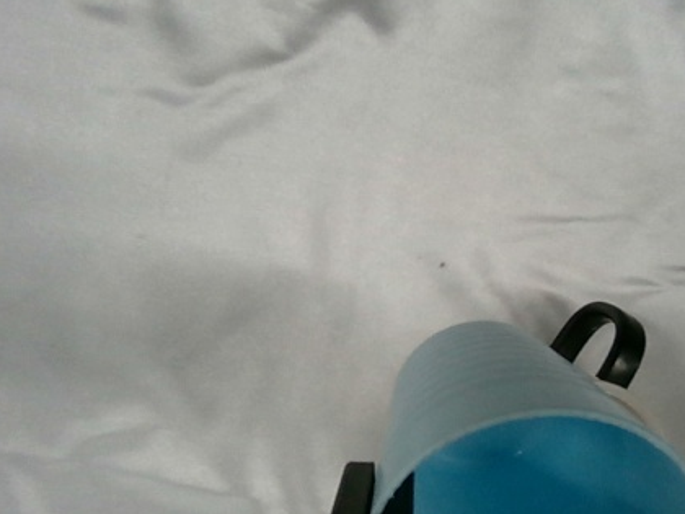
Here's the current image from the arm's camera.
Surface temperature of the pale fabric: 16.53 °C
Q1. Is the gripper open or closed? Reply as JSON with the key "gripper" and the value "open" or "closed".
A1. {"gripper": "open"}

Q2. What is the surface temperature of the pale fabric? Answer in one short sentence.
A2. The pale fabric's surface temperature is 16.53 °C.

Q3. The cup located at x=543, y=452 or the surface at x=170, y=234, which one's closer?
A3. The closer one is the cup located at x=543, y=452.

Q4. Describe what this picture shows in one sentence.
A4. A blue cup lies on its side at the lower right, with black gripper-like parts on either side of it, over a wrinkled whitish cloth.

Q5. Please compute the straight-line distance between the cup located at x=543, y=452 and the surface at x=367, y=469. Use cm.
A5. About 8.1 centimetres.

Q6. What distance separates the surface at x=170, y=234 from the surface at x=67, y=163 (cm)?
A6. About 5.8 centimetres apart.

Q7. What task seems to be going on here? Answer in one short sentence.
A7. The gripper seems to be picking up or putting down a blue cup.

